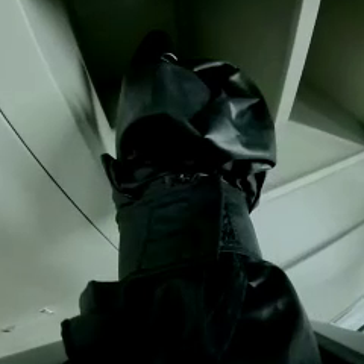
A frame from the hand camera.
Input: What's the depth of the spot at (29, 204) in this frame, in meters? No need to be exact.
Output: It's 0.14 m away.
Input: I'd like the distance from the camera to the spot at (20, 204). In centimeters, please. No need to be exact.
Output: Depth: 14 cm.
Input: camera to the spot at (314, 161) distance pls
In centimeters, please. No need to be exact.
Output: About 31 cm from the camera.
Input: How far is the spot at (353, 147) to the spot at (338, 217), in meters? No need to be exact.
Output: It comes to 0.13 m.
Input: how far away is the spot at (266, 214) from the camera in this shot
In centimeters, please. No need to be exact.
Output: Its depth is about 28 cm.
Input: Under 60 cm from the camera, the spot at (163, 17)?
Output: Yes.
